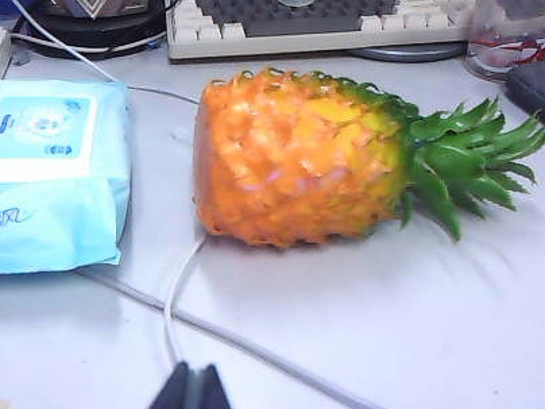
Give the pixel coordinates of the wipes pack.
column 12, row 181
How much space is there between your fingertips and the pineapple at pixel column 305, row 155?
22.9 centimetres.
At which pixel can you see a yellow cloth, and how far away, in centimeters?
The camera can't see the yellow cloth from here.
